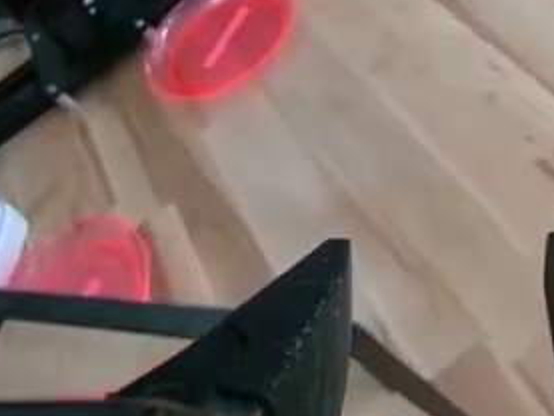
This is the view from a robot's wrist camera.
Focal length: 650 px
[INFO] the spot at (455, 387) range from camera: 35.4 cm.
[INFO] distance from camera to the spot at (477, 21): 47.6 cm.
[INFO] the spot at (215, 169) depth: 53.7 cm.
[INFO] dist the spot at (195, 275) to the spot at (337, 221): 11.4 cm.
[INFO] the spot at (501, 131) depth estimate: 41.7 cm.
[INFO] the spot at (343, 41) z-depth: 53.8 cm.
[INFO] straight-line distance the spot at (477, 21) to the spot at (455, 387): 27.7 cm.
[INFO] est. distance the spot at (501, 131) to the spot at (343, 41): 17.8 cm.
